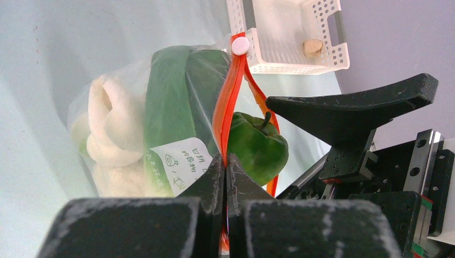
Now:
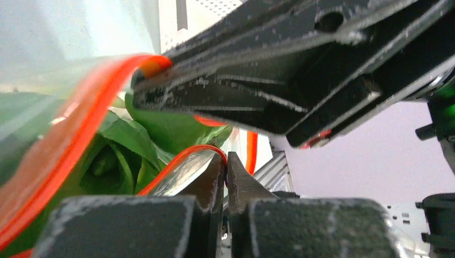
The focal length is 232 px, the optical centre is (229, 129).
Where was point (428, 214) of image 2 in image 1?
out of view
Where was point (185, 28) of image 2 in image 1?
[254, 26]
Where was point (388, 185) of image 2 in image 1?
out of view
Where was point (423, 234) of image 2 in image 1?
out of view
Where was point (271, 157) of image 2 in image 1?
hidden
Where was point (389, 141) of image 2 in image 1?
out of view
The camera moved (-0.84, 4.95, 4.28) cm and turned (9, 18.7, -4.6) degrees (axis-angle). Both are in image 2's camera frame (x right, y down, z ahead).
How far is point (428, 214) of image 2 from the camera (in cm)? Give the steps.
Same point in image 1: out of view, so can't triangulate
Depth ≈ 34.1 cm
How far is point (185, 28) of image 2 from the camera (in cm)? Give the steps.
Same point in image 1: (254, 26)
Lens distortion: small
Corrected for the turn = (254, 26) rotated by (-9, -18.7, 4.6) degrees = (185, 66)
Shift in y = 66 - 28 = 38 px
Pixels from centre = 66 - 129 = -63 px
Depth = (focal length · move down - pixels from centre · move ahead) / shift = (232 · 4.95 - (-63) · 4.28) / 38 = (1148.4 - (-269.64)) / 38 = 1418.04 / 38 = 37.3 cm
